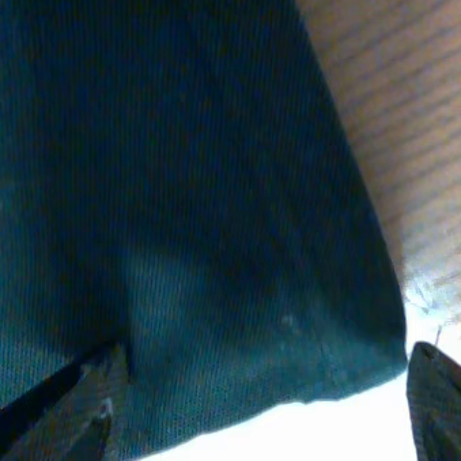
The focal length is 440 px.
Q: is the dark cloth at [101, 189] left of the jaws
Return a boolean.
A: True
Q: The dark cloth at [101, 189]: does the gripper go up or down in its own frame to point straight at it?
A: You'd move up.
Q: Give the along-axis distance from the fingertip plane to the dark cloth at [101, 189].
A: 1.1 centimeters or so.
